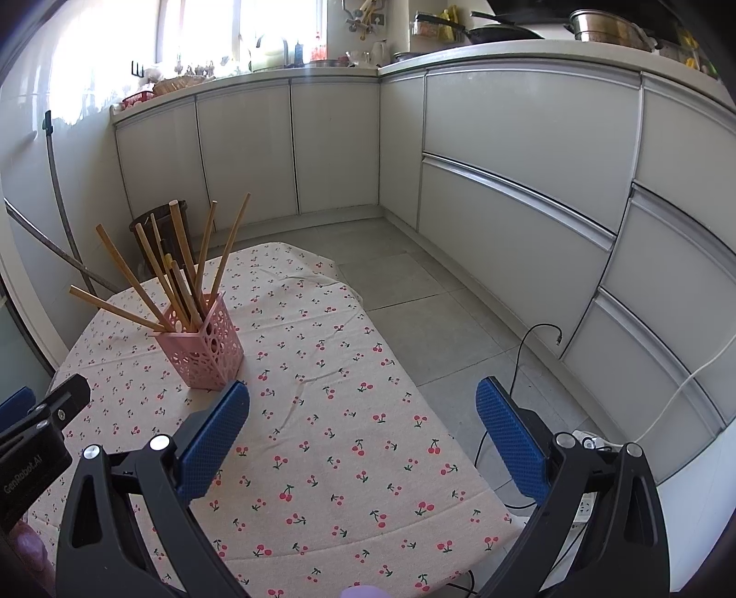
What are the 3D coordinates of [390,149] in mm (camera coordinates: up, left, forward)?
(674, -119, 1102)

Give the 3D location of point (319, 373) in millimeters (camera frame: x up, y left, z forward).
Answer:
(-84, 53, 337)

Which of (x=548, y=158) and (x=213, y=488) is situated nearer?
(x=213, y=488)

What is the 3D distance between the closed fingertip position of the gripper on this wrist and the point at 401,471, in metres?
0.168

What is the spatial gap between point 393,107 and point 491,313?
0.898m

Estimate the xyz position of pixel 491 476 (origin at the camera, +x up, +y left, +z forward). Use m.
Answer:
(-0.335, -0.249, 0.436)

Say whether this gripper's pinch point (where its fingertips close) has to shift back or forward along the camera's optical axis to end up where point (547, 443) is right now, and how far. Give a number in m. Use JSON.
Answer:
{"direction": "back", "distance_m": 0.067}

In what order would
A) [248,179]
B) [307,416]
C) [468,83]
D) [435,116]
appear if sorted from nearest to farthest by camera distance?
[307,416] → [468,83] → [435,116] → [248,179]

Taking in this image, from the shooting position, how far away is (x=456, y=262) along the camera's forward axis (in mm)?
910

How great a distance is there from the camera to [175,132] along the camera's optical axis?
817mm

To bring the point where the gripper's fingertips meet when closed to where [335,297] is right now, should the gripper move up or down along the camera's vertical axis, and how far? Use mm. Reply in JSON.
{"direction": "up", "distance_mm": 48}

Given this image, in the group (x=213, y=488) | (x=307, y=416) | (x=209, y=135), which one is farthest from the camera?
(x=209, y=135)

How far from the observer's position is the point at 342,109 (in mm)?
1026

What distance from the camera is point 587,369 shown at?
0.468 metres

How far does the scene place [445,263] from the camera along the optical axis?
1007 millimetres

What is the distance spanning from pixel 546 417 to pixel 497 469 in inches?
7.68

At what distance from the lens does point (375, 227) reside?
1.344 metres

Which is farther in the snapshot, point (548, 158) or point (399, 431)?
point (548, 158)

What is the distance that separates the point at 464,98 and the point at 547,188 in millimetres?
368

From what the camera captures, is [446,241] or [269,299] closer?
[269,299]

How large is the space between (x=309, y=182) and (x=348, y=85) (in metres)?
0.495

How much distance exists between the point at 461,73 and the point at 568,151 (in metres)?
0.416

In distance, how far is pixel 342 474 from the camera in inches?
9.25

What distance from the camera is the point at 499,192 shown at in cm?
62.4

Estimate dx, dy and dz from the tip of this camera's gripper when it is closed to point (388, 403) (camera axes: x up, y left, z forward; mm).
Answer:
(-74, -27, 171)

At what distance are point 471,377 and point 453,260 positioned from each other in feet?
1.410

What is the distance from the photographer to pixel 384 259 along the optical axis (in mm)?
1096
